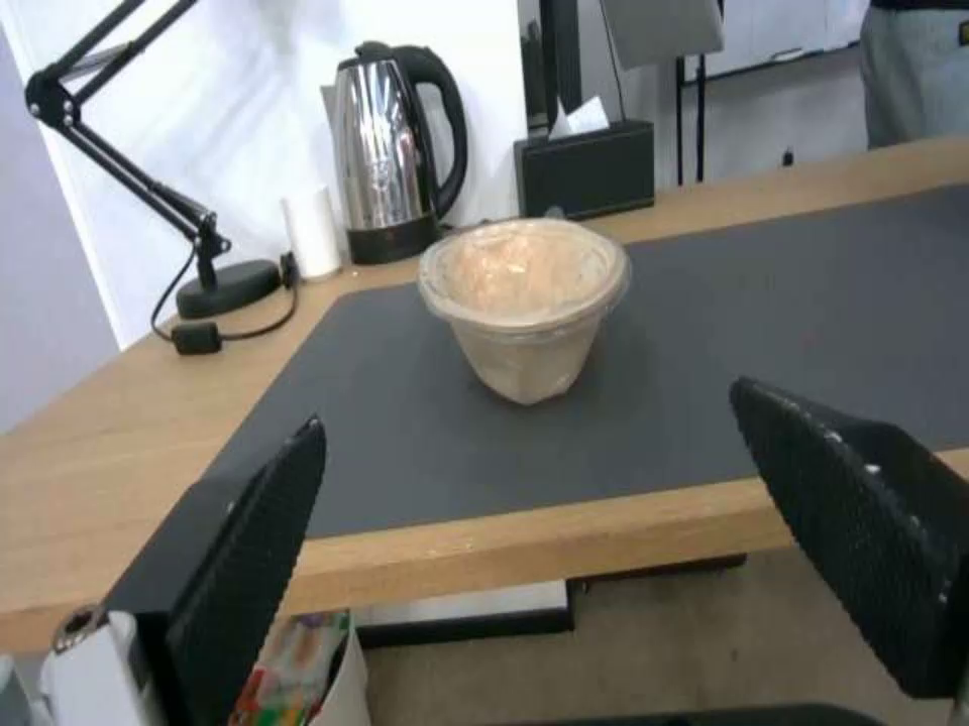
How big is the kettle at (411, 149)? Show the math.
Actual size ≈ 20.0 cm
Opposite edges: (335, 155), (467, 146)
Size in the image = √((467 − 335)² + (155 − 146)²) = 132 px
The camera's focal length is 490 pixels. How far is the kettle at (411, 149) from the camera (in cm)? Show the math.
Distance = focal length × actual size / size in the image = 490 × 20.0 / 132 = 74.2 cm
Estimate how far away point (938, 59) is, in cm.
91.8
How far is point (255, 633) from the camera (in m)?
0.082
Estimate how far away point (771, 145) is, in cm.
260.8
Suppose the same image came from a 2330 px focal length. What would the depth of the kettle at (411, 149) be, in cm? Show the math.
Distance = focal length × actual size / size in the image = 2330 × 20.0 / 132 = 353.0 cm
